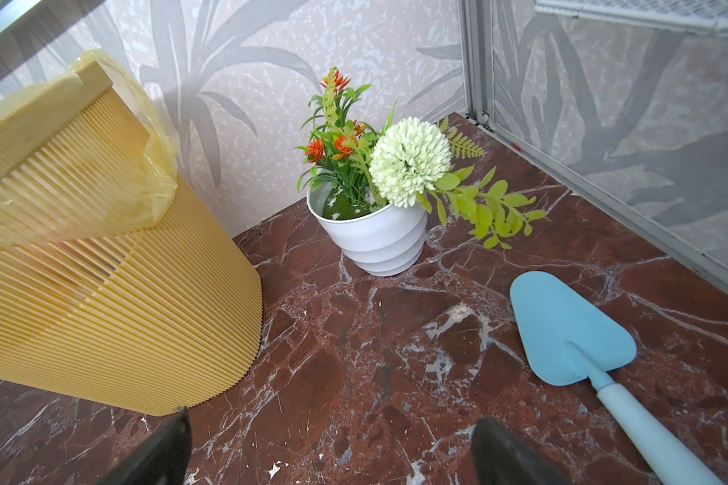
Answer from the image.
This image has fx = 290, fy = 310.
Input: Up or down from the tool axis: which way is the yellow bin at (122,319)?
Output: Down.
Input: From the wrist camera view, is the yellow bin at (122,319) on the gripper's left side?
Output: Yes
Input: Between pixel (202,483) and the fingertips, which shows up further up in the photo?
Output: The fingertips.
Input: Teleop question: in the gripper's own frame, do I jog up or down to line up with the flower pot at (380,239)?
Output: Down.
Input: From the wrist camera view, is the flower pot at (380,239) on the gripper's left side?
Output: No
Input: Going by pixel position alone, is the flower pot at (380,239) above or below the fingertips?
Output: Above.
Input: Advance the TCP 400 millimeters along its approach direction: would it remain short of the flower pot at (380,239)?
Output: No
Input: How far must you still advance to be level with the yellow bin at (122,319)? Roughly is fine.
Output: 14 centimeters.
